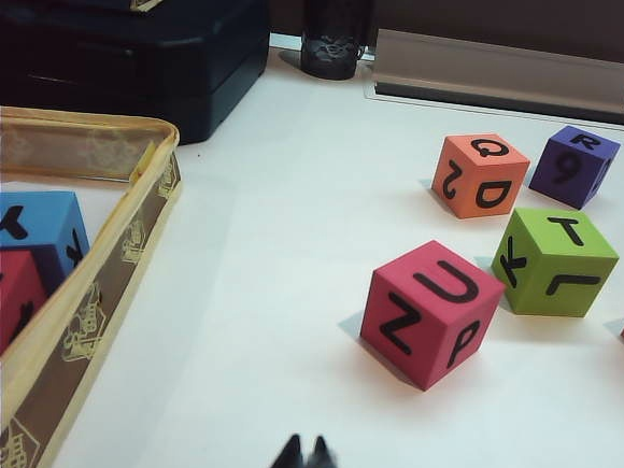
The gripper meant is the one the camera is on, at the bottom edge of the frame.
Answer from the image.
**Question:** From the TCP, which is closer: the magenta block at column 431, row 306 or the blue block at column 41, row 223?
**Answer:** The magenta block.

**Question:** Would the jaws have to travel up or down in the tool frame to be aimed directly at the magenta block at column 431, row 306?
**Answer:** Down.

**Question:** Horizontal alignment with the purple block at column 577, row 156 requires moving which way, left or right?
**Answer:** Right.

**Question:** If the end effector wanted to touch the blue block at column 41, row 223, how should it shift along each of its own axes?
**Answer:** Left by 147 millimeters, down by 23 millimeters, forward by 156 millimeters.

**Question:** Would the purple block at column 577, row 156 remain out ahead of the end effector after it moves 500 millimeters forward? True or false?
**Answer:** False.

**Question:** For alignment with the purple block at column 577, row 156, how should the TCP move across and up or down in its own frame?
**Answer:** Right by 198 millimeters, down by 47 millimeters.

